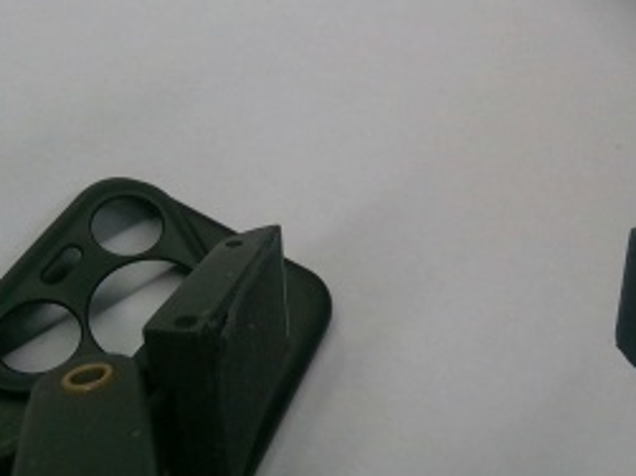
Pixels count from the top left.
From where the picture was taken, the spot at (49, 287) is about fourteen centimetres away.
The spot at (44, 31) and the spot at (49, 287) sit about ten centimetres from each other.
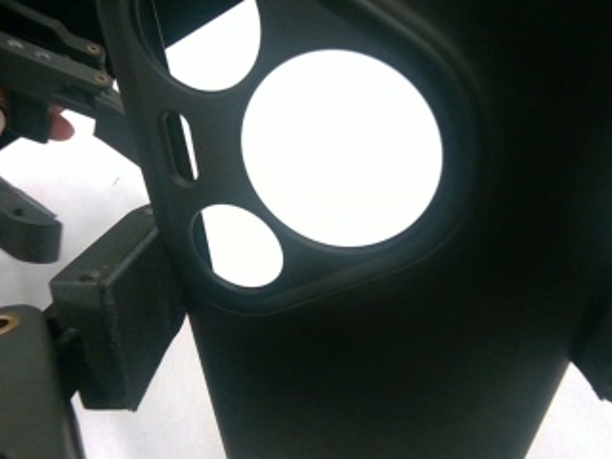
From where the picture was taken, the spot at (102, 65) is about twenty centimetres away.
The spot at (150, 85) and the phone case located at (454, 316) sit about seven centimetres from each other.
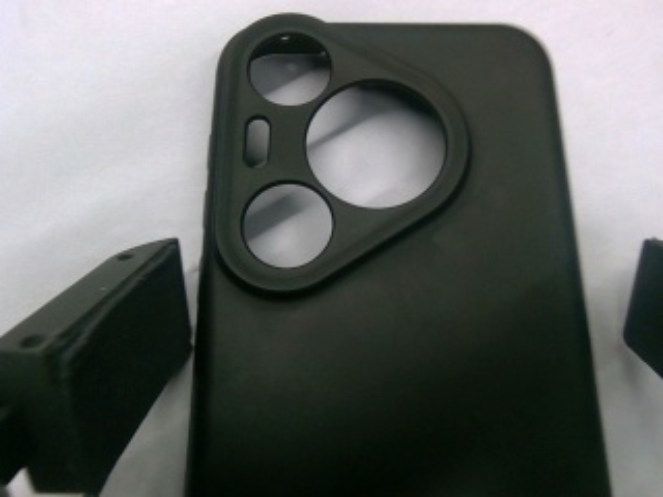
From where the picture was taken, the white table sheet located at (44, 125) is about eleven centimetres away.
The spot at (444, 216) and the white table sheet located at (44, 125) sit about ten centimetres from each other.
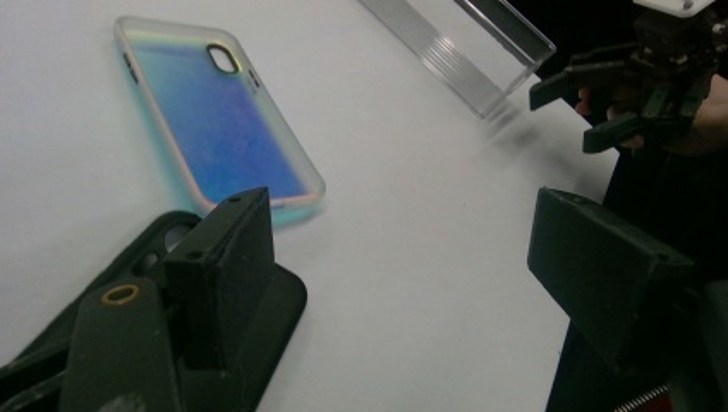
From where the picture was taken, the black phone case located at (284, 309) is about seventeen centimetres away.
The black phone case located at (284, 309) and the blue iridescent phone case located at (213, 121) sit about twelve centimetres from each other.
